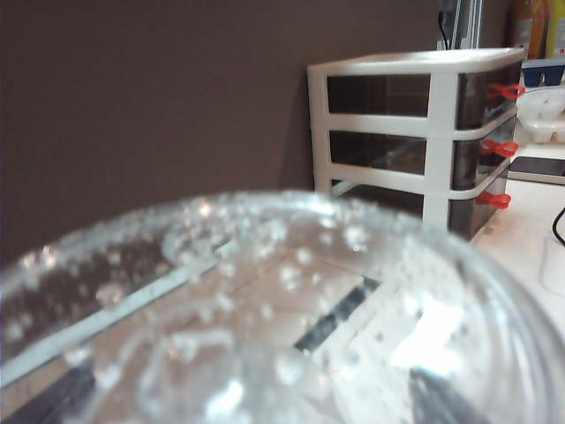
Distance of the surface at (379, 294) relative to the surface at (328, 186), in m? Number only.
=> 0.150
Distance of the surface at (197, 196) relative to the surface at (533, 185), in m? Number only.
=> 0.406
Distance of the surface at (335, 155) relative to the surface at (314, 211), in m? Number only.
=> 0.061
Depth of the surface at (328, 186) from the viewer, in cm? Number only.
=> 42.4
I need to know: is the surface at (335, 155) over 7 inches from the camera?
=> Yes.
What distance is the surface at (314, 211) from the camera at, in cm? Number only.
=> 41.2
